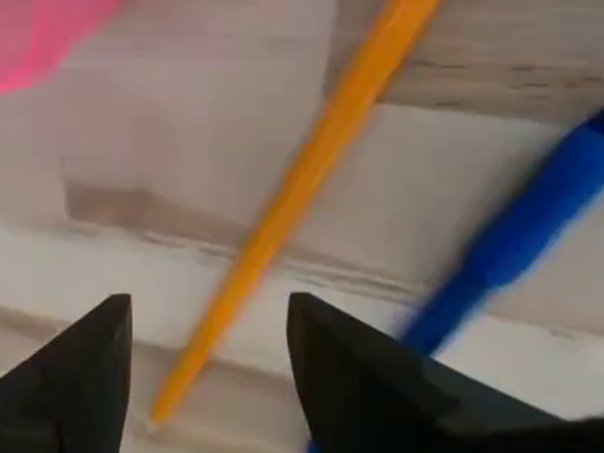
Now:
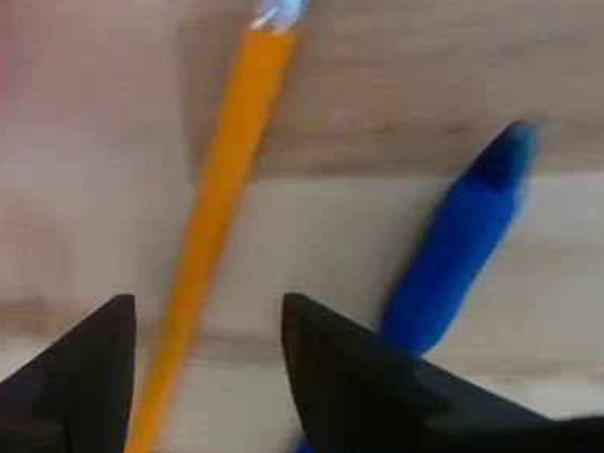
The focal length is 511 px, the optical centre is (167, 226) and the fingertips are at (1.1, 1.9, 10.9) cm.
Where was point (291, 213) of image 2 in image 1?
[408, 139]
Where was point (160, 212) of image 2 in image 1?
[277, 129]
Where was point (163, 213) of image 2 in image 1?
[280, 130]
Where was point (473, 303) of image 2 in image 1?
[559, 250]
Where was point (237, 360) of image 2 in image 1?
[317, 277]
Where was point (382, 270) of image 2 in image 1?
[478, 208]
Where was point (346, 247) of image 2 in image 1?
[451, 180]
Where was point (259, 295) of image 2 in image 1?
[353, 219]
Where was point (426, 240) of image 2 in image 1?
[530, 183]
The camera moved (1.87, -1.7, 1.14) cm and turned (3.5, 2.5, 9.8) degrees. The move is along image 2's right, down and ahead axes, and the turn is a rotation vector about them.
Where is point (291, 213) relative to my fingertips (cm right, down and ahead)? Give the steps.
Match in image 1: (408, 139)
Lens distortion: small
Without the rotation = (408, 139) rotated by (-3.5, -2.5, -9.8) degrees = (364, 135)
Parallax in y = 135 − 213 = -78 px
Pixels from centre = 135 − 226 = -91 px
Depth = (focal length × move down − pixels from centre × move ahead) / parallax = (511 × (-1.7) − (-91) × 1.14) / (-78) = (-868.7 − (-103.74)) / (-78) = -764.96 / (-78) = 9.8 cm
Right of the camera = (x − centre x) × depth / focal length = (291 − 167) × 9.8 / 511 = 2.4 cm
Down from the camera = (y − centre y) × depth / focal length = (213 − 226) × 9.8 / 511 = -0.2 cm
Offset = (right, down, depth) − fingertips = (2.4, -0.2, 9.8) − (1.1, 1.9, 10.9) = (1.3, -2.1, -1.1) cm
Would the fingertips close on that exact spot? no
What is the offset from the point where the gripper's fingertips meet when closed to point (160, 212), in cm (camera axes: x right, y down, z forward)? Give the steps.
Match in image 1: (277, 129)
Lens distortion: small
Without the rotation = (277, 129) rotated by (-3.5, -2.5, -9.8) degrees = (238, 146)
Parallax in x = 238 − 160 = 78 px
Pixels from centre = 238 − 167 = 71 px
Depth = (focal length × move right − pixels from centre × move ahead) / parallax = (511 × 1.87 − 71 × 1.14) / 78 = (955.57 − 80.94) / 78 = 874.63 / 78 = 11.2 cm
Right of the camera = (x − centre x) × depth / focal length = (160 − 167) × 11.2 / 511 = -0.2 cm
Down from the camera = (y − centre y) × depth / focal length = (212 − 226) × 11.2 / 511 = -0.3 cm
Offset = (right, down, depth) − fingertips = (-0.2, -0.3, 11.2) − (1.1, 1.9, 10.9) = (-1.3, -2.2, 0.3) cm
Would the fingertips close on that exact spot? no
